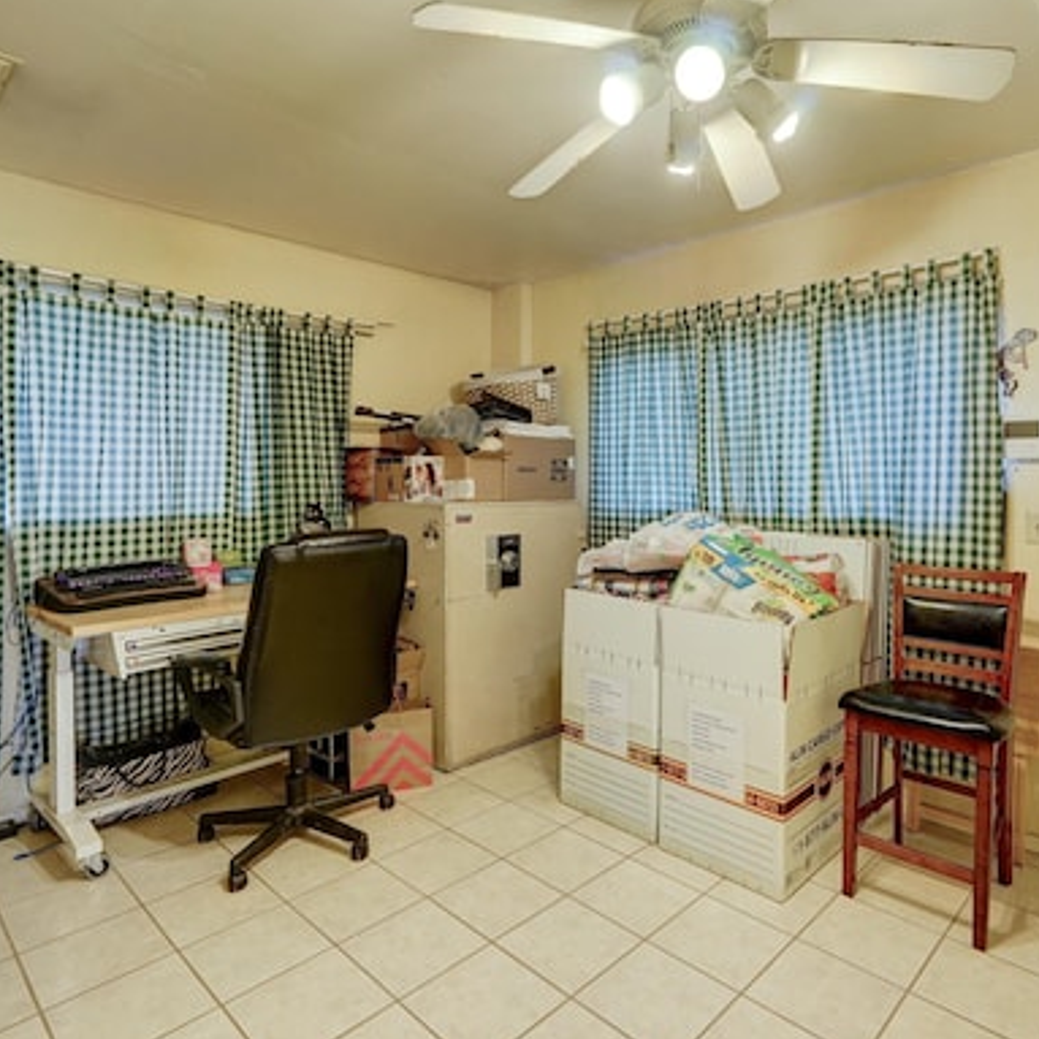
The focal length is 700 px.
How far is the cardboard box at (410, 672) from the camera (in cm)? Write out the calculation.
Edge pixels: (408, 638), (404, 708)
True span ≈ 30.6 cm
Span in the image = √((408 − 404)² + (708 − 638)²) = 70 px
Distance from the camera = focal length × true span ÷ span in the image = 700 × 30.6 ÷ 70 = 306.0 cm
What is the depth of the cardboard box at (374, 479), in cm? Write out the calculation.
Edge pixels: (343, 475), (405, 475)
True span ≈ 30.1 cm
Span in the image = 405 − 343 = 62 px
Distance from the camera = focal length × true span ÷ span in the image = 700 × 30.1 ÷ 62 = 339.8 cm
